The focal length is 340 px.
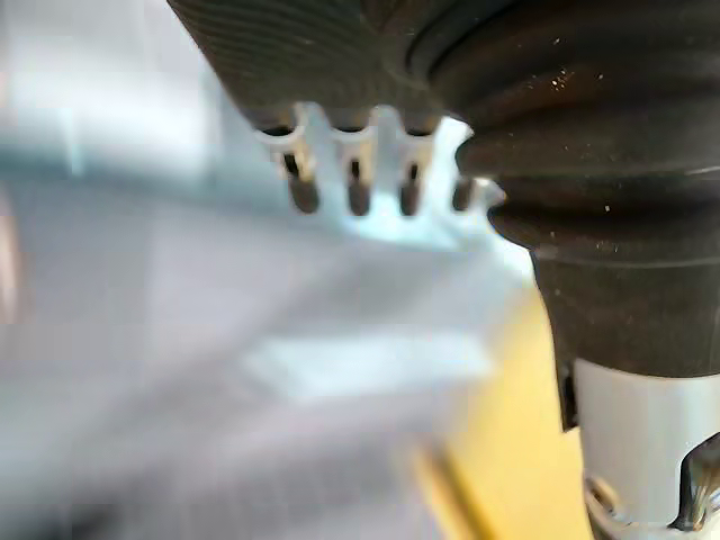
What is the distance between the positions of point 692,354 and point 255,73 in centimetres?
11.2

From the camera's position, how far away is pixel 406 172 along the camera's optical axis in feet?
0.534

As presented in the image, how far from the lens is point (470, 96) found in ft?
0.226

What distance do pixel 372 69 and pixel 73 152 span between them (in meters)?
0.231

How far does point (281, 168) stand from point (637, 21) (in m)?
0.133

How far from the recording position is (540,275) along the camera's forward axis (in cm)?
8.1

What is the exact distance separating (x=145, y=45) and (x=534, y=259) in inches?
9.65

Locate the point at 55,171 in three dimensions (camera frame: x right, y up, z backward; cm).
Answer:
(-19.9, 6.9, -21.5)

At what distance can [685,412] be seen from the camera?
0.219 feet

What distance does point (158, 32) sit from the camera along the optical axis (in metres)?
0.197

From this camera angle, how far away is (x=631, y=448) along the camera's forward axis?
7.5 centimetres

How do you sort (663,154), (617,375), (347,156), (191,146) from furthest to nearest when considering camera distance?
1. (191,146)
2. (347,156)
3. (617,375)
4. (663,154)

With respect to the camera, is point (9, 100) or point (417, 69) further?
point (9, 100)

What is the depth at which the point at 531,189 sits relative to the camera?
69 mm

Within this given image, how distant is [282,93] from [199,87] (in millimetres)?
171

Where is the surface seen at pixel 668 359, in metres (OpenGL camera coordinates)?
(0.057, -0.015, -0.065)

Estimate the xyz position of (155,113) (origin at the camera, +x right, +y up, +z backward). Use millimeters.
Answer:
(-137, 107, -218)

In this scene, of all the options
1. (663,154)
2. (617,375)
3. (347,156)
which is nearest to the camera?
(663,154)

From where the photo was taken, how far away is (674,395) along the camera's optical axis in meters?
0.066

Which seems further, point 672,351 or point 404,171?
point 404,171

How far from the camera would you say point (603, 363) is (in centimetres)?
7.3

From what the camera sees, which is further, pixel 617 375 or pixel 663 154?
pixel 617 375

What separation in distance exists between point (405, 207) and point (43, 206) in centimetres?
23.8
